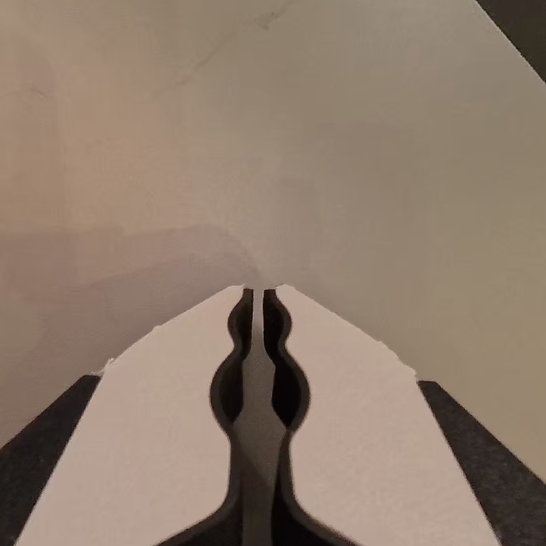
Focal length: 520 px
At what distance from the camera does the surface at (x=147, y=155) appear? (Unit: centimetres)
16.4 cm
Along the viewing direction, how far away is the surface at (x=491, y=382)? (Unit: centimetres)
16.4 cm
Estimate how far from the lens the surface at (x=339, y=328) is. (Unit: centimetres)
10.8 cm
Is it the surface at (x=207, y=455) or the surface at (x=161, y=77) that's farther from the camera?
the surface at (x=161, y=77)
